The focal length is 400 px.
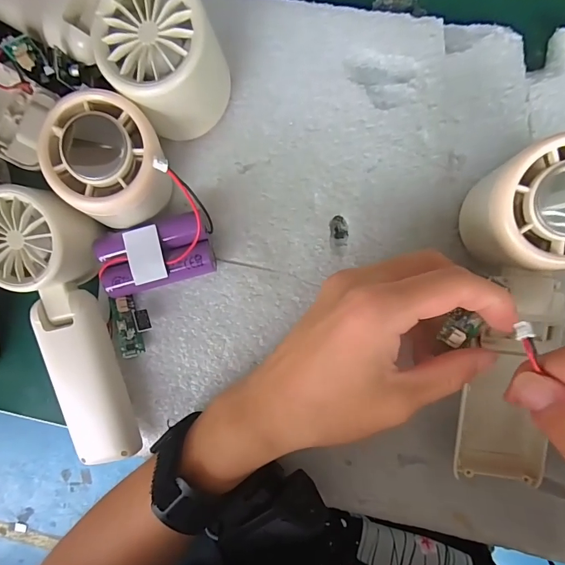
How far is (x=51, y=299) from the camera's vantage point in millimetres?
231

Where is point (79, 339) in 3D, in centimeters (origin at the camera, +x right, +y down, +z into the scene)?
(-11.9, 3.4, 22.5)

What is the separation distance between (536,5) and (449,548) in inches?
13.43

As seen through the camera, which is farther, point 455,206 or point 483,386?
point 455,206

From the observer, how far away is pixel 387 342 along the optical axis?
169 millimetres

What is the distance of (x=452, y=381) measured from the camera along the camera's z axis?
0.184 metres

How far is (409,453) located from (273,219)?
0.161 meters

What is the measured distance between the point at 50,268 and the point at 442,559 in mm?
323

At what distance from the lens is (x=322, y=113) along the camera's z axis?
24.9cm

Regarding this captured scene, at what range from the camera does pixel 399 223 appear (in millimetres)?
243

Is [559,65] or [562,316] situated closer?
[562,316]

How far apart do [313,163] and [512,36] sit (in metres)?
0.117

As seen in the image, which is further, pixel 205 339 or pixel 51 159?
pixel 205 339

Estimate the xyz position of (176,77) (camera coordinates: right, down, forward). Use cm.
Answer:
(-4.9, -9.0, 19.5)

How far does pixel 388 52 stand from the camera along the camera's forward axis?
0.247 meters

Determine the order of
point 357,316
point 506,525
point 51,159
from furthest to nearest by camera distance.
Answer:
point 506,525, point 51,159, point 357,316

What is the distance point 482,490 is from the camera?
22.6 centimetres

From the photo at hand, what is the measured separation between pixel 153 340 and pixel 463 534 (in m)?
0.220

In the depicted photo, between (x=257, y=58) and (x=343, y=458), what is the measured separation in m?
0.237

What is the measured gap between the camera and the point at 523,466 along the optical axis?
0.208 m

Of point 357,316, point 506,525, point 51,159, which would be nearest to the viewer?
point 357,316

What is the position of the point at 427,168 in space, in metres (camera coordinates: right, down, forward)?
(0.080, -0.060, 0.244)

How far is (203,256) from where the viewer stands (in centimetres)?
22.9
